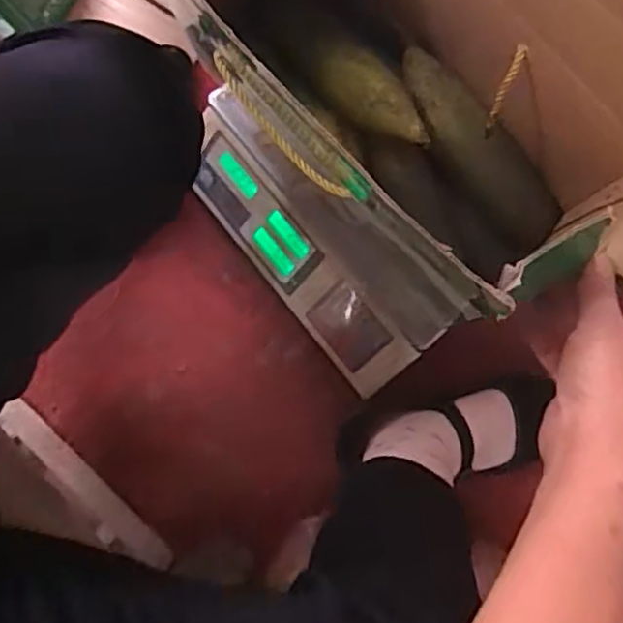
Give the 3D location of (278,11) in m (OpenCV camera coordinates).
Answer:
(-0.031, -0.281, 0.576)

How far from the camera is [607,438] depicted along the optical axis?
0.310 m

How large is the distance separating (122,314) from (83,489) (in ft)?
0.545

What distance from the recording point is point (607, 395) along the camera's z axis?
31.8 centimetres

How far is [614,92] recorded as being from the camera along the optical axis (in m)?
0.353

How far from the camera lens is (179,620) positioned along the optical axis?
393 mm

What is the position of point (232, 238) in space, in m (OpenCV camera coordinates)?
(-0.083, -0.090, 0.751)

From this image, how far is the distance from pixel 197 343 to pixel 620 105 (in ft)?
1.690

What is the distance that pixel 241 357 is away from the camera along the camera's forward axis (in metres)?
0.747

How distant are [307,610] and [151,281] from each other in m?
0.450

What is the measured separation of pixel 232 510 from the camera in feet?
2.503

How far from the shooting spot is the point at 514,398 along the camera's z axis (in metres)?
0.678

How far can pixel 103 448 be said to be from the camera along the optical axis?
77.2 centimetres

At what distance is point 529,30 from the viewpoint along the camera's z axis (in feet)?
1.250

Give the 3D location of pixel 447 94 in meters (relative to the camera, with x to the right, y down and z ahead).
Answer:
(0.111, -0.177, 0.503)

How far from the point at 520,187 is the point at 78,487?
519 mm

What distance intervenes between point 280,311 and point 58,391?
240mm
